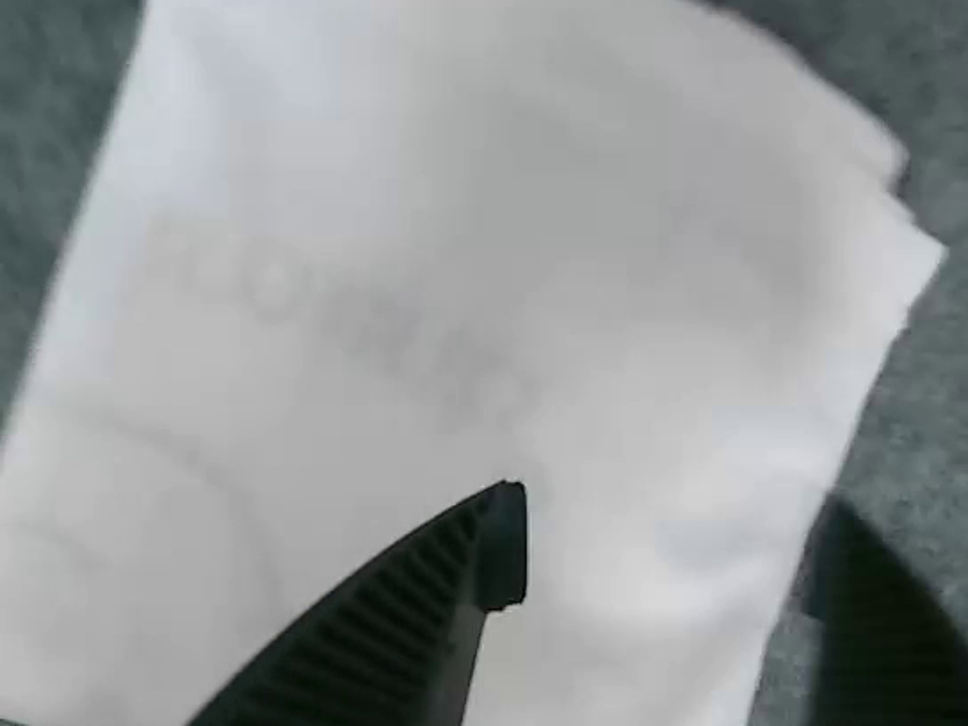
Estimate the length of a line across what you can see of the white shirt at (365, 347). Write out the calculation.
Real size ~ 16.0 cm
Edge pixels: (64, 249), (824, 497)
Apparent size = sqrt((824 - 64)**2 + (497 - 249)**2) = 799 px
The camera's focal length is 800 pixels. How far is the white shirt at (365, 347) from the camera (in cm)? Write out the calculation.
Depth = focal length * real size / apparent size = 800 * 16.0 / 799 = 16.0 cm
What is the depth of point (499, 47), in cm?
15.4
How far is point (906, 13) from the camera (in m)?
0.17
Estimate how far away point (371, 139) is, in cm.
15.4
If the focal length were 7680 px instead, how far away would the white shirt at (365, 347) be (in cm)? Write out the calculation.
Depth = focal length * real size / apparent size = 7680 * 16.0 / 799 = 153.8 cm
